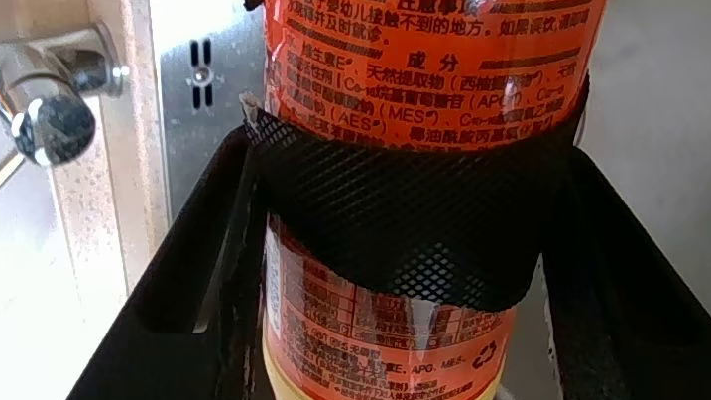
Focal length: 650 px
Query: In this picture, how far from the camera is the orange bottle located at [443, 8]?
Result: 8.5 centimeters.
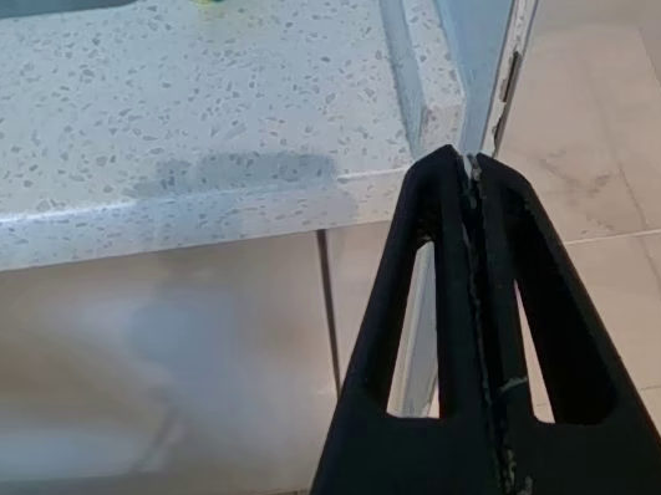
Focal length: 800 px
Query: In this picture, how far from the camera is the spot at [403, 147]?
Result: 31.0 centimeters.
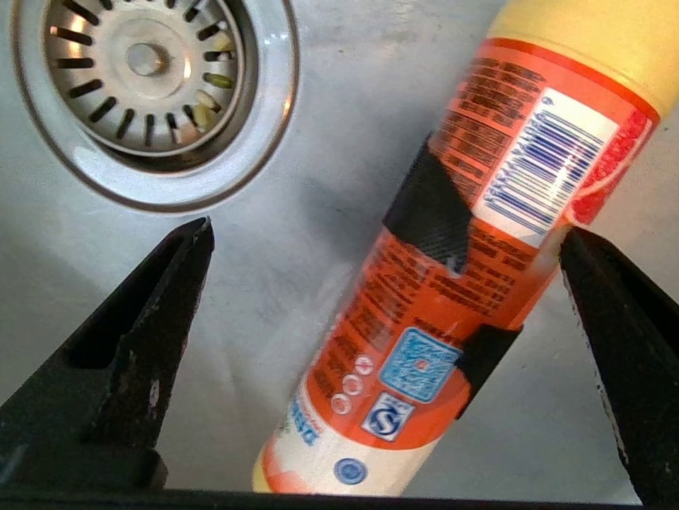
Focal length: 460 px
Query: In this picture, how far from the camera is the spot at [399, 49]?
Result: 16.1 centimeters.
